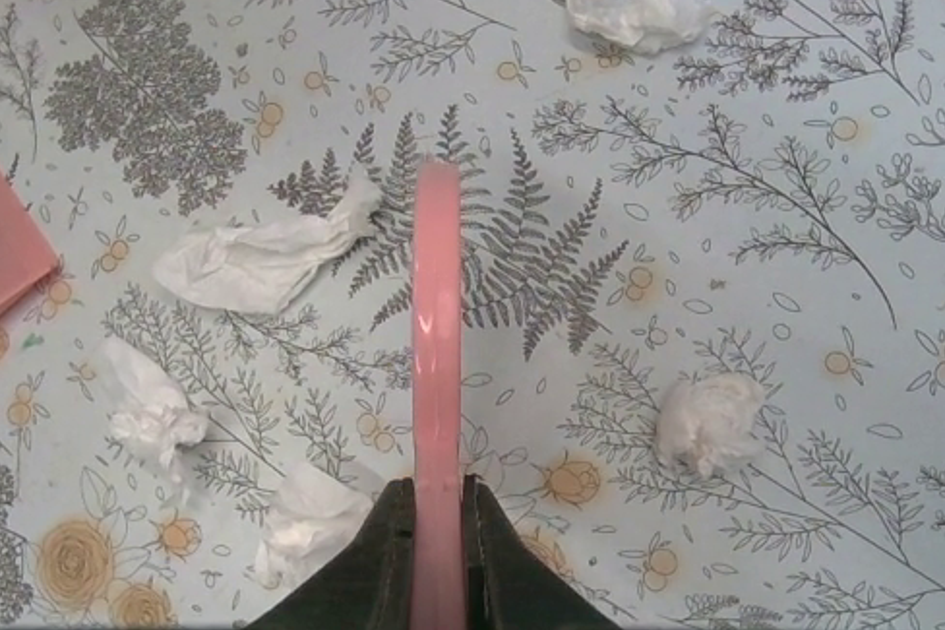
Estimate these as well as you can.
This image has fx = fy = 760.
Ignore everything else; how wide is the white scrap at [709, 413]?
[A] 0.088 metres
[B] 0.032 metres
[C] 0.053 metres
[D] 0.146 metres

[B]

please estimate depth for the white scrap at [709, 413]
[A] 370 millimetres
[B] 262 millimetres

[B]

